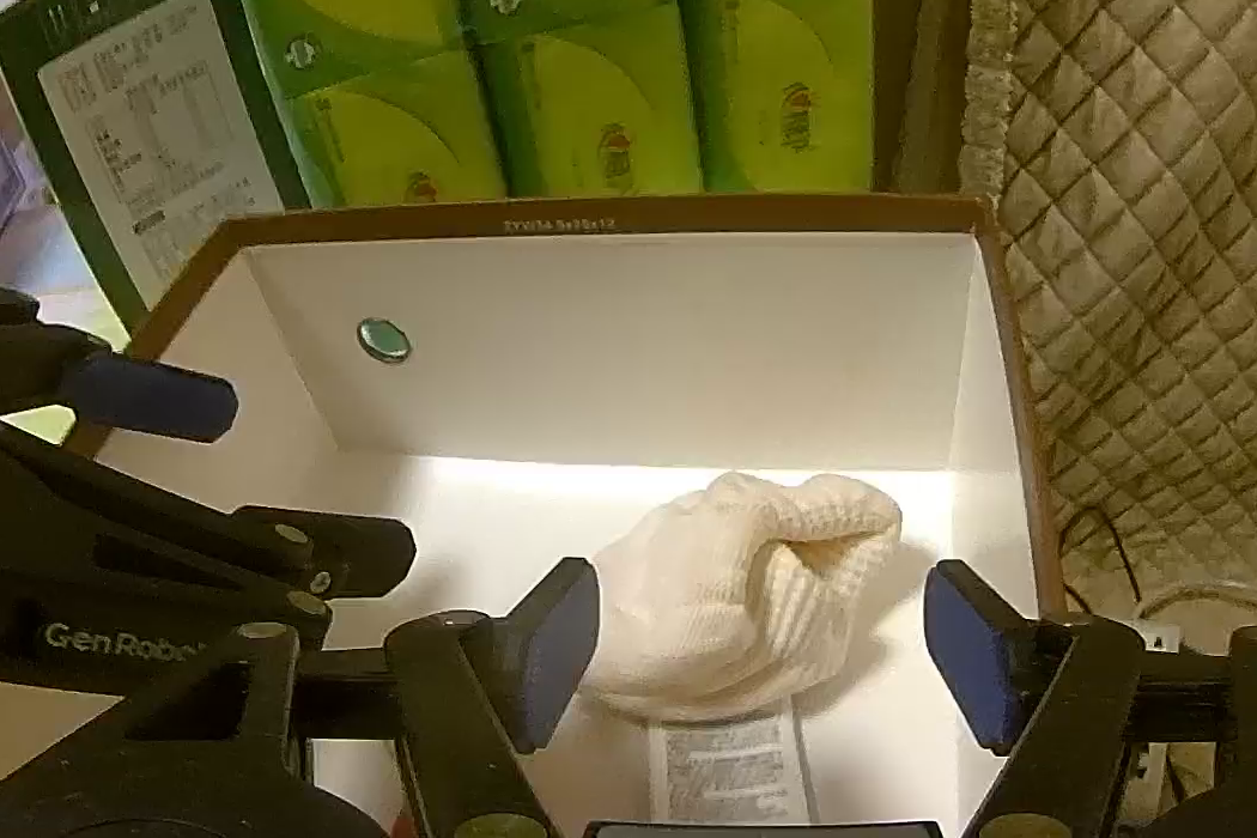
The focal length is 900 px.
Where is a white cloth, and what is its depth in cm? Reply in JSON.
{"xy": [734, 586], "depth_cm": 22.5}
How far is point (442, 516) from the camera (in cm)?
31.6
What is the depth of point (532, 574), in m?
0.30
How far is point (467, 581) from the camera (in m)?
0.29
